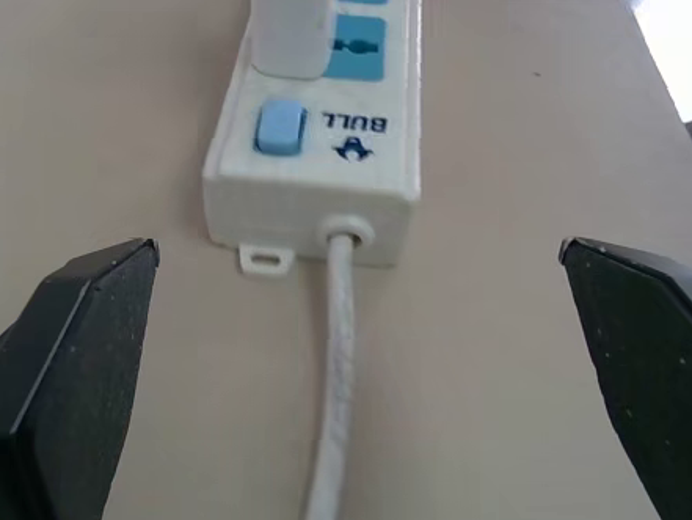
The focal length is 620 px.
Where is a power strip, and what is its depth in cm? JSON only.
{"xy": [314, 159], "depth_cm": 16.0}
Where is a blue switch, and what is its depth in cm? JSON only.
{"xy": [283, 115], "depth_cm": 16.5}
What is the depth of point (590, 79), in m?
0.24
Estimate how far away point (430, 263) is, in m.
0.18
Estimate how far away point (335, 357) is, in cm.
16.3
